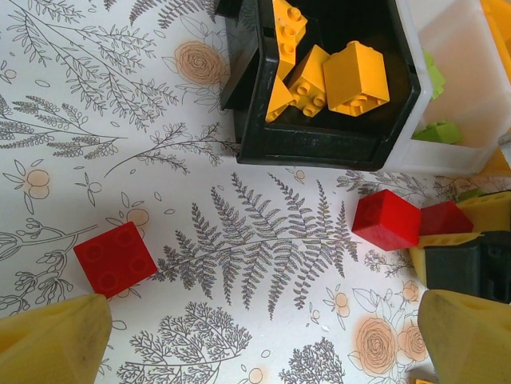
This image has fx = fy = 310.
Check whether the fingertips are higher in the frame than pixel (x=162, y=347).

Yes.

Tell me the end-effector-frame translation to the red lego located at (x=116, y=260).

75 millimetres to the left, 29 millimetres down, 58 millimetres forward.

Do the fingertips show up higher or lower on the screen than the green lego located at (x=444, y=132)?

Lower.

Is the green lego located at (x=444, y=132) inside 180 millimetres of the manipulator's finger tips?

No.

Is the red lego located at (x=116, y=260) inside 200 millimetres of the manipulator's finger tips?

Yes.

